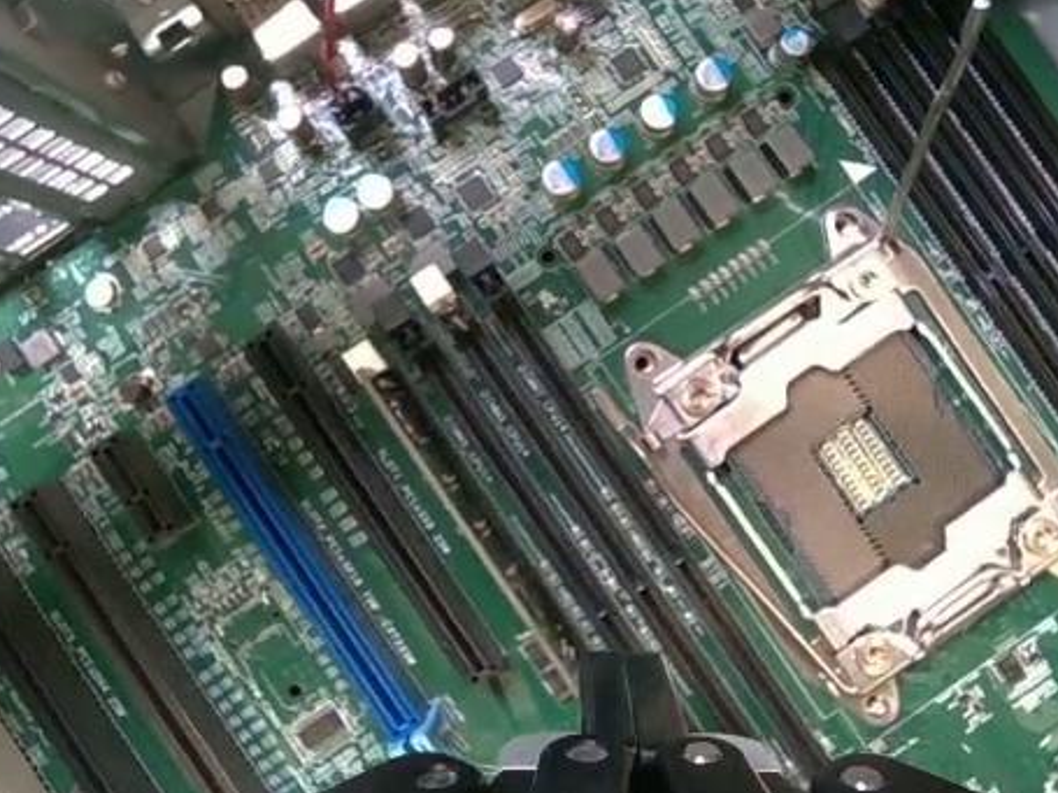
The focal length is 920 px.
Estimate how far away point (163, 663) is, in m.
0.206
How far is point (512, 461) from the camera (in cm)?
20.6
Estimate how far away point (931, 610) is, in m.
0.205
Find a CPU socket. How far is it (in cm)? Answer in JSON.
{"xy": [891, 489], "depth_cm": 21.1}
